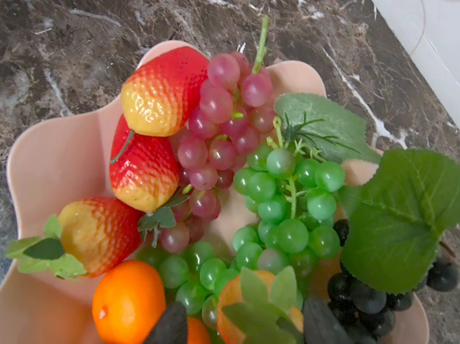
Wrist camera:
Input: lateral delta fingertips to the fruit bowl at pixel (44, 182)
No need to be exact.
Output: Left by 4 inches.
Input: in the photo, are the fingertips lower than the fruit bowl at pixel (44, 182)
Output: Yes.
